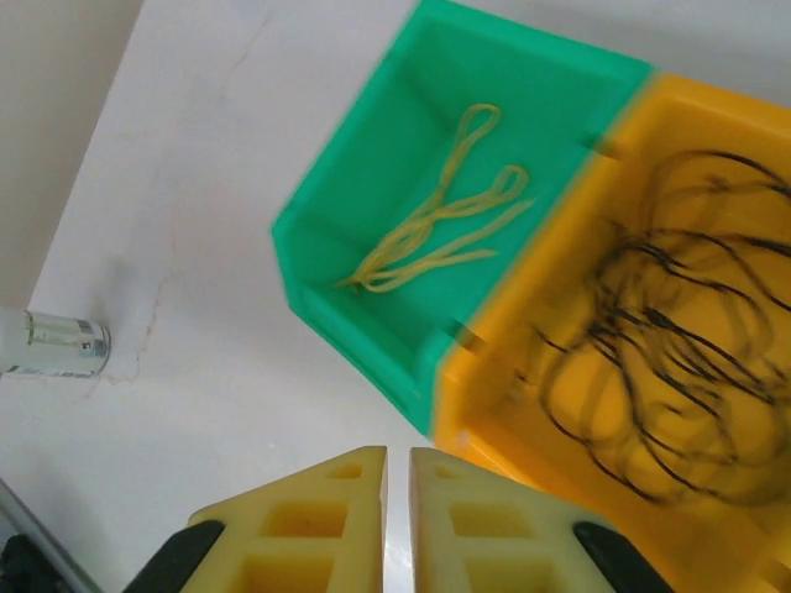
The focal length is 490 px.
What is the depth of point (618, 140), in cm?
17.7
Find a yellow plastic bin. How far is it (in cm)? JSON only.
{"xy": [710, 544], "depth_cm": 18.5}
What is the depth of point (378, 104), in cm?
24.4
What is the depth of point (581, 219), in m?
0.182
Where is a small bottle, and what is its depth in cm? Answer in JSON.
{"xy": [40, 345], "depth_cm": 37.1}
